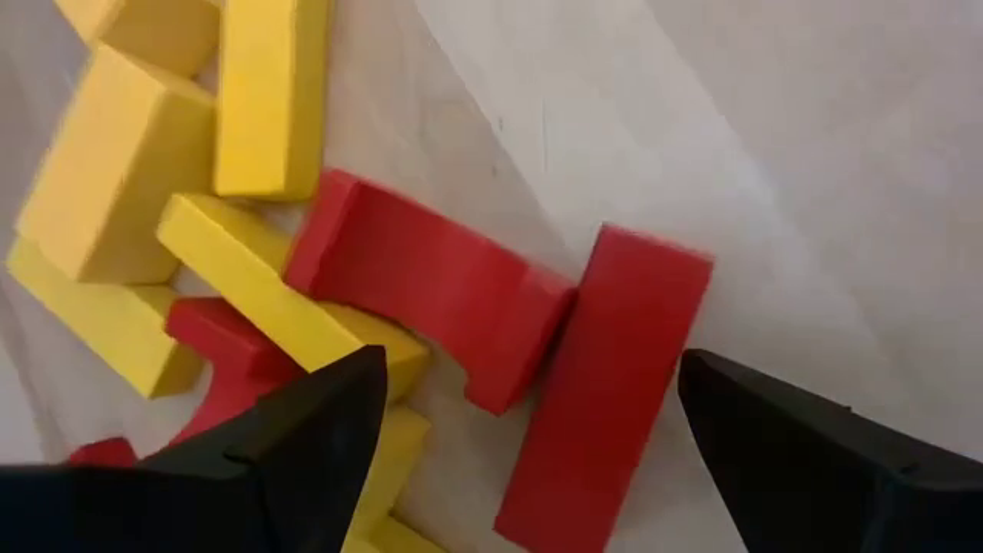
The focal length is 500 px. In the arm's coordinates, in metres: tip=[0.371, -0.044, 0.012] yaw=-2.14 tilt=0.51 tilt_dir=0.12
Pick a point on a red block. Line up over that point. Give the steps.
Red block: at (647, 277)
Going straight down, the gripper lands at: (540, 364)
Error right in the image ≈ 0.022 m
Error up in the image ≈ 0.019 m
Image right, in the arm's axes = (cos(yaw), sin(yaw)) = (cos(-2.14), sin(-2.14)) = (-0.539, -0.842)
Image up, in the arm's axes = (-sin(yaw), cos(yaw)) = (0.842, -0.539)
Move = error right · image right + error up · image up = 0.022 · (-0.539, -0.842) + 0.019 · (0.842, -0.539) = (0.004, -0.029) m
New position = tip + move = (0.371, -0.044) + (0.004, -0.029) = (0.375, -0.073) m
Length of the move = √(0.004² + (-0.029)²) = 0.029 m
Lined up before the move (within 0.02 m)? 0.029 ≥ 0.02, so no
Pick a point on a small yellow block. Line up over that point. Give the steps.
Small yellow block: at (223, 243)
Going straight down, the gripper lands at: (540, 364)
Error right in the image ≈ -0.081 m
Error up in the image ≈ 0.029 m
Image right, in the arm's axes = (cos(yaw), sin(yaw)) = (cos(-2.14), sin(-2.14)) = (-0.539, -0.842)
Image up, in the arm's axes = (-sin(yaw), cos(yaw)) = (0.842, -0.539)
Move = error right · image right + error up · image up = -0.081 · (-0.539, -0.842) + 0.029 · (0.842, -0.539) = (0.068, 0.053) m
New position = tip + move = (0.371, -0.044) + (0.068, 0.053) = (0.439, 0.009) m
Length of the move = √(0.068² + 0.053²) = 0.086 m
Lined up before the move (within 0.02 m)? 0.086 ≥ 0.02, so no
